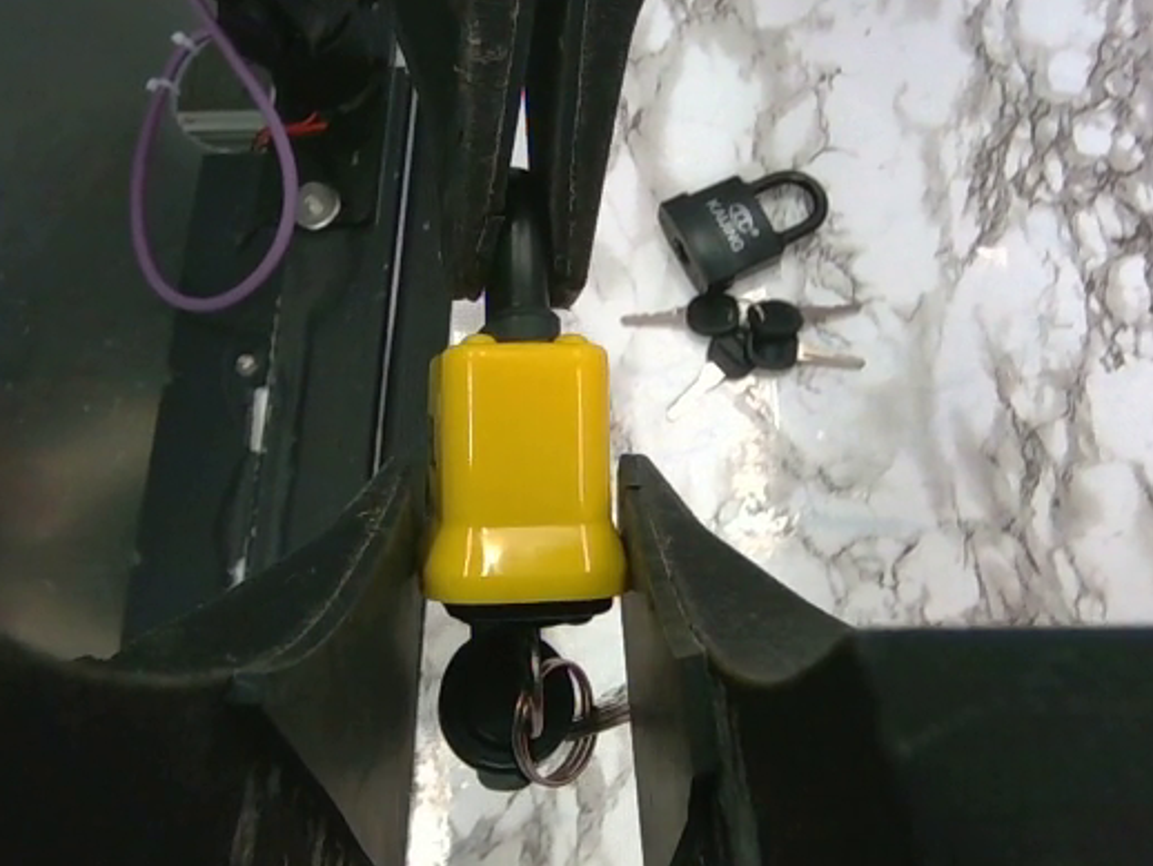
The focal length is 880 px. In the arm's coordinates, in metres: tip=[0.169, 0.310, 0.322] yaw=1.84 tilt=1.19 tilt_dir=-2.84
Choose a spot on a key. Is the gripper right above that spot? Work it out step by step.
Key: at (713, 315)
Spot straight below the gripper: (526, 478)
Error right in the image ≈ 0.070 m
Error up in the image ≈ 0.144 m
Image right, in the arm's axes = (cos(yaw), sin(yaw)) = (cos(1.84), sin(1.84)) = (-0.266, 0.964)
Image up, in the arm's axes = (-sin(yaw), cos(yaw)) = (-0.964, -0.266)
Move = error right × image right + error up × image up = 0.070 × (-0.266, 0.964) + 0.144 × (-0.964, -0.266) = (-0.157, 0.029) m
Target = tip + move = (0.169, 0.310) + (-0.157, 0.029) = (0.012, 0.339) m
Length of the move = √((-0.157)² + 0.029²) = 0.160 m
Lined up (within 0.02 m)? 0.160 ≥ 0.02, so no
